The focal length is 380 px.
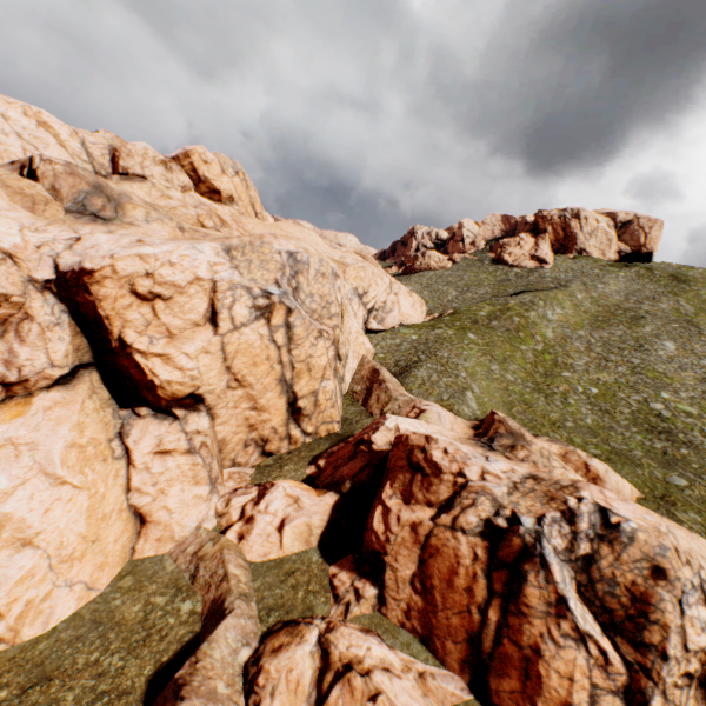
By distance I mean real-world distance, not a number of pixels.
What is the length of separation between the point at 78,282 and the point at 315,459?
692 inches

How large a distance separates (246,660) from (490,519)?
36.4 feet

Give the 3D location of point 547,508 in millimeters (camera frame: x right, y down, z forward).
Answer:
(8549, 6846, 16217)

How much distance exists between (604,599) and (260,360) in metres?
21.0

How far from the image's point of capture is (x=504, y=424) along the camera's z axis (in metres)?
29.1

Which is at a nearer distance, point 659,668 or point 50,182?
point 659,668

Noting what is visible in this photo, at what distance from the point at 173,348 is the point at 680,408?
153ft

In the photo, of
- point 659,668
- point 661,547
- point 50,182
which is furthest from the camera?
point 50,182

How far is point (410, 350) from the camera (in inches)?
1693

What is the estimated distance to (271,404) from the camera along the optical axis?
2636 cm

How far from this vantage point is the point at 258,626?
15700mm

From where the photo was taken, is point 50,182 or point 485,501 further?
point 50,182

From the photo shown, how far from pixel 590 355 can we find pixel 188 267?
157ft

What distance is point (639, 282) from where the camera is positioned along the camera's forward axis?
233ft

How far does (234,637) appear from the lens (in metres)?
14.6

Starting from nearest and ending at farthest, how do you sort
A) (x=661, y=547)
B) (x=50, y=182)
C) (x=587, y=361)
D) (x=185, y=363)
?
(x=661, y=547), (x=185, y=363), (x=50, y=182), (x=587, y=361)

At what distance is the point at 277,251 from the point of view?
1070 inches

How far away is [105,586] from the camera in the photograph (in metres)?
17.1

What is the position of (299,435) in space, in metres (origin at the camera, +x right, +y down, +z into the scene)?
(-4.08, 6.40, 28.96)

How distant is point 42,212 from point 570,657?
123 ft

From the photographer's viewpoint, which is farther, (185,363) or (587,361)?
(587,361)

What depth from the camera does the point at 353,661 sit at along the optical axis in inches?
532

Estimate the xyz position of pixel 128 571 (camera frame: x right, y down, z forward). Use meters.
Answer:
(-10.67, 10.42, 18.06)
